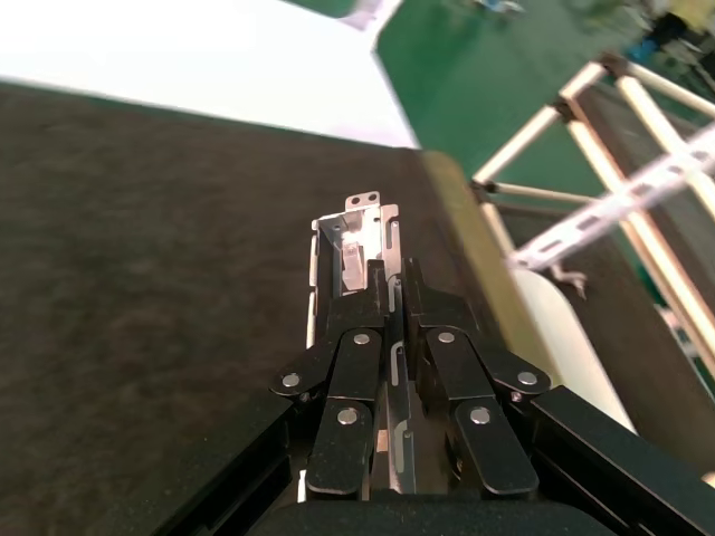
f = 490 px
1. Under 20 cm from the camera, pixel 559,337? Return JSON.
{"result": false}
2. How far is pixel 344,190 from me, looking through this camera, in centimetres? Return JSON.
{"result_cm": 34.8}
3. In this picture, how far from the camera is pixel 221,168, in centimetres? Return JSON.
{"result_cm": 30.0}
